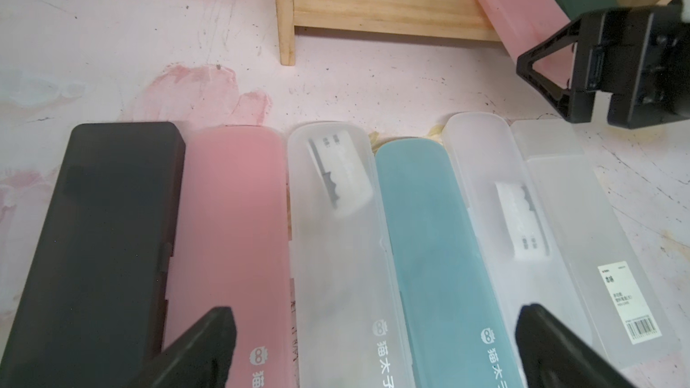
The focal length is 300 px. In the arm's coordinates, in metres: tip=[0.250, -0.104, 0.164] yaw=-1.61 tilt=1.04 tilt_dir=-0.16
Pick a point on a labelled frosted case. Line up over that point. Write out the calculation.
Labelled frosted case: at (356, 378)
Going straight down, the gripper lands at: (338, 339)
Offset right in the picture ≈ 0.013 m
Offset up in the picture ≈ -0.021 m
Picture right, in the arm's axes = (cos(yaw), sin(yaw)) = (cos(-1.61), sin(-1.61)) = (-0.039, -0.999)
Picture up, in the arm's axes = (-sin(yaw), cos(yaw)) = (0.999, -0.039)
Move = offset right × picture right + offset up × picture up = 0.013 × (-0.039, -0.999) + (-0.021) × (0.999, -0.039) = (-0.021, -0.012) m
Goal = tip + move = (0.250, -0.104) + (-0.021, -0.012) = (0.229, -0.116) m
Length of the move = √((-0.021)² + (-0.012)²) = 0.024 m
Already lined up (within 0.02 m)? 0.024 ≥ 0.02, so no
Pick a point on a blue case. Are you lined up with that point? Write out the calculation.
Blue case: at (463, 357)
Going straight down, the gripper lands at: (338, 339)
Offset right in the picture ≈ 0.090 m
Offset up in the picture ≈ -0.010 m
Picture right, in the arm's axes = (cos(yaw), sin(yaw)) = (cos(-1.61), sin(-1.61)) = (-0.039, -0.999)
Picture up, in the arm's axes = (-sin(yaw), cos(yaw)) = (0.999, -0.039)
Move = offset right × picture right + offset up × picture up = 0.090 × (-0.039, -0.999) + (-0.010) × (0.999, -0.039) = (-0.013, -0.090) m
Goal = tip + move = (0.250, -0.104) + (-0.013, -0.090) = (0.237, -0.194) m
Length of the move = √((-0.013)² + (-0.090)²) = 0.091 m
Lined up (within 0.02 m)? 0.091 ≥ 0.02, so no
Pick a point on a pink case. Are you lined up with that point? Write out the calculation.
Pink case: at (231, 255)
Going straight down, the gripper lands at: (338, 339)
Offset right in the picture ≈ -0.079 m
Offset up in the picture ≈ 0.048 m
Picture right, in the arm's axes = (cos(yaw), sin(yaw)) = (cos(-1.61), sin(-1.61)) = (-0.039, -0.999)
Picture up, in the arm's axes = (-sin(yaw), cos(yaw)) = (0.999, -0.039)
Move = offset right × picture right + offset up × picture up = -0.079 × (-0.039, -0.999) + 0.048 × (0.999, -0.039) = (0.051, 0.077) m
Goal = tip + move = (0.250, -0.104) + (0.051, 0.077) = (0.301, -0.027) m
Length of the move = √(0.051² + 0.077²) = 0.092 m
Lined up (within 0.02 m)? 0.092 ≥ 0.02, so no
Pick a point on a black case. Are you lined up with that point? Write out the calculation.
Black case: at (87, 328)
Going straight down, the gripper lands at: (338, 339)
Offset right in the picture ≈ -0.148 m
Offset up in the picture ≈ 0.005 m
Picture right, in the arm's axes = (cos(yaw), sin(yaw)) = (cos(-1.61), sin(-1.61)) = (-0.039, -0.999)
Picture up, in the arm's axes = (-sin(yaw), cos(yaw)) = (0.999, -0.039)
Move = offset right × picture right + offset up × picture up = -0.148 × (-0.039, -0.999) + 0.005 × (0.999, -0.039) = (0.011, 0.148) m
Goal = tip + move = (0.250, -0.104) + (0.011, 0.148) = (0.261, 0.044) m
Length of the move = √(0.011² + 0.148²) = 0.148 m
Lined up (within 0.02 m)? 0.148 ≥ 0.02, so no
